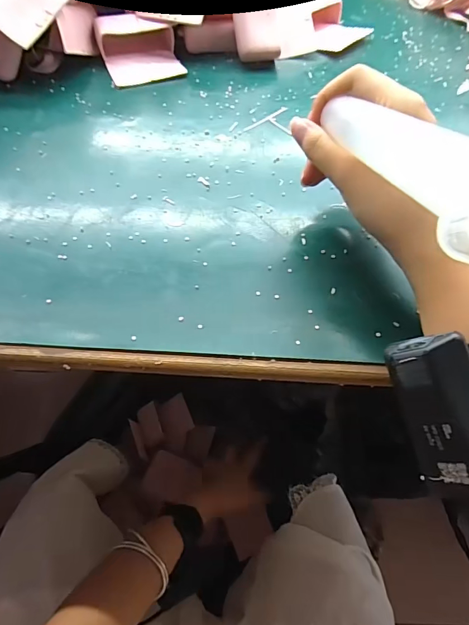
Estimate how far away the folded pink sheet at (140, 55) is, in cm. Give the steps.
Endpoints: (99, 52), (174, 35)
Physical size: about 7.4 cm
Size in pixels = sqrt((174 - 99)^2 + (52 - 35)^2) = 77 px
Focal length: about 400 px
Distance from the camera = focal length * physical size / size in pixels = 400 * 7.4 / 77 = 38.4 cm
